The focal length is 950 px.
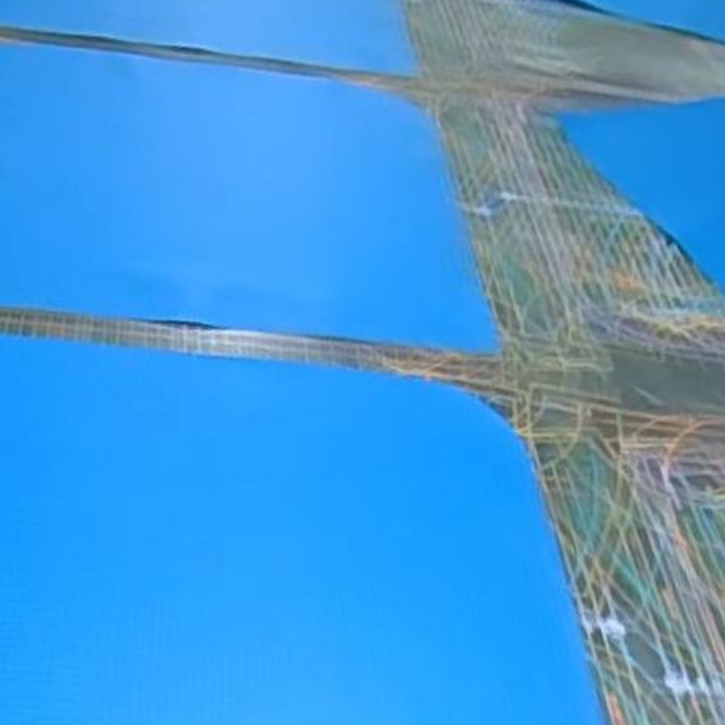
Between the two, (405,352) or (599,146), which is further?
(599,146)

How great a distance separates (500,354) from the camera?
72.2 centimetres

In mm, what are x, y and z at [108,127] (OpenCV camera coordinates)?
(-218, -204, 788)

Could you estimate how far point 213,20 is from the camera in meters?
1.009

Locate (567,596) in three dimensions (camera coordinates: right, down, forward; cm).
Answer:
(11.7, 13.6, 60.6)

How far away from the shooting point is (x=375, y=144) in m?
0.857

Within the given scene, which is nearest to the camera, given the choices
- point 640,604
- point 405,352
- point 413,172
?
point 640,604

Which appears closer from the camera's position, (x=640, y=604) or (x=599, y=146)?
(x=640, y=604)

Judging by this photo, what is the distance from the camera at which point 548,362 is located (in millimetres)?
731

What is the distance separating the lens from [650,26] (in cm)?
111.6

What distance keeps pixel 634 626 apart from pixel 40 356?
0.403 m

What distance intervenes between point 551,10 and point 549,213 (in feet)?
1.182

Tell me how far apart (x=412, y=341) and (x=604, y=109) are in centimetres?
39.8

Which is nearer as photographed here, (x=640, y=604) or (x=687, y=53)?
(x=640, y=604)

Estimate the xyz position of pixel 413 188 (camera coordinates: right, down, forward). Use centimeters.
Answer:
(4.0, -15.0, 82.4)

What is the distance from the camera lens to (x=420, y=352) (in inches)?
27.57

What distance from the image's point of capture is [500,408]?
2.258ft

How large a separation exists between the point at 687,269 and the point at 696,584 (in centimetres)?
29.8

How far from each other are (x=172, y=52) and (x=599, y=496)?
565mm

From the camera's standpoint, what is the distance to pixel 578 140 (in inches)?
36.30

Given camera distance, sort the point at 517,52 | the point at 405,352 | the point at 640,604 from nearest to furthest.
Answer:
the point at 640,604, the point at 405,352, the point at 517,52

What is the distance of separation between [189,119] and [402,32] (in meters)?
0.312

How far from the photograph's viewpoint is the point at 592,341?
2.493 feet
